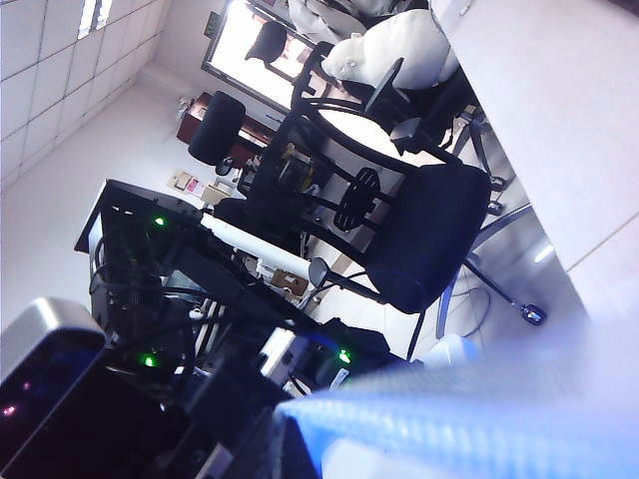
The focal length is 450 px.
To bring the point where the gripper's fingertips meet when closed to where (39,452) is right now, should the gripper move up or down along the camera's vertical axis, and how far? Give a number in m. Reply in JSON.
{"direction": "down", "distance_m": 0.041}

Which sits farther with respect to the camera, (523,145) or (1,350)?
(523,145)

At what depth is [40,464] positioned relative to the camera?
16.7 cm

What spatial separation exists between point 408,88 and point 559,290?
938 mm

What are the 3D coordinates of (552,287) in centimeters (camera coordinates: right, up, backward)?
(72.4, -15.9, -145.3)

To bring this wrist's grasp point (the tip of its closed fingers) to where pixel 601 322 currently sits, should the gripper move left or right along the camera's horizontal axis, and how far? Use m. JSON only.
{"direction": "right", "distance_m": 0.225}

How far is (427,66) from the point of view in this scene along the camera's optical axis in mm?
1715

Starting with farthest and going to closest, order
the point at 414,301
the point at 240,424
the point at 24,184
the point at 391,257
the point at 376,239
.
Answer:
the point at 24,184 > the point at 376,239 > the point at 391,257 > the point at 414,301 > the point at 240,424

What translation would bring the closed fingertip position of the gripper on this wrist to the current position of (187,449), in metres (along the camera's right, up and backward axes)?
(-0.051, -0.055, -0.104)

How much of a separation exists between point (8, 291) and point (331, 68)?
329.1 centimetres

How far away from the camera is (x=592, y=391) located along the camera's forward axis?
0.336 meters

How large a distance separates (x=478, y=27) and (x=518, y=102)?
0.371 metres

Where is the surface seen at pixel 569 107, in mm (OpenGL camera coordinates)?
(279, 150, -522)

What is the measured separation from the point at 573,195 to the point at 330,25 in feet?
7.725

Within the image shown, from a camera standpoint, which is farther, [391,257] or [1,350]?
[391,257]

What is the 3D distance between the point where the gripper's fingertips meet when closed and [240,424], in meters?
0.097

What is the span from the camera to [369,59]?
179.4 centimetres

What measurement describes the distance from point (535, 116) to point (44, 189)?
4.484m

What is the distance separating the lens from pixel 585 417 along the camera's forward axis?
0.326m

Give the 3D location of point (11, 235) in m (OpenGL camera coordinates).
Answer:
(-2.625, 0.025, -3.813)

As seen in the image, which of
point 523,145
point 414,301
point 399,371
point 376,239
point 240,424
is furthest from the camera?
point 376,239

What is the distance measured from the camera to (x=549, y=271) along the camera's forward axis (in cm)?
149.4

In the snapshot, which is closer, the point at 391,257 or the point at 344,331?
the point at 344,331

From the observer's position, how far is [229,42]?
13.483 ft

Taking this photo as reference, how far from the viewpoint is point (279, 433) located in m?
0.088

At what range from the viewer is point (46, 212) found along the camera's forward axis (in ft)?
13.159

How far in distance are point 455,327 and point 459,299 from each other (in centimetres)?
12.6
